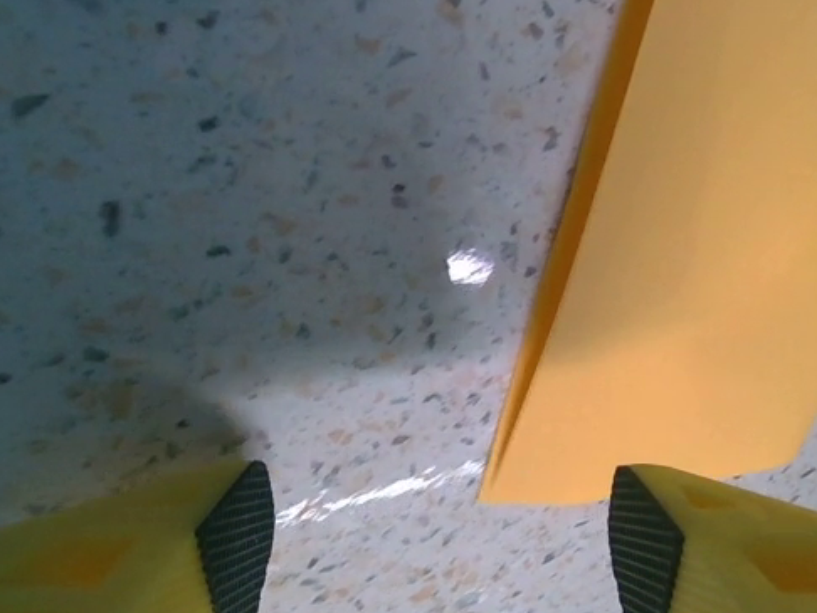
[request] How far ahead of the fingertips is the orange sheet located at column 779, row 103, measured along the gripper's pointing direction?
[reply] 4.5 cm.
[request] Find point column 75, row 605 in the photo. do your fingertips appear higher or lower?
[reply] Higher.
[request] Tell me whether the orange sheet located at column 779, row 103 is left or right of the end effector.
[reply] Right.
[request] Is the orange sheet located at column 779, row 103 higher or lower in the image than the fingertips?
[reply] Higher.
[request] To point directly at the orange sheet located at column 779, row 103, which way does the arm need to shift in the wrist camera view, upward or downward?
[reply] Up.
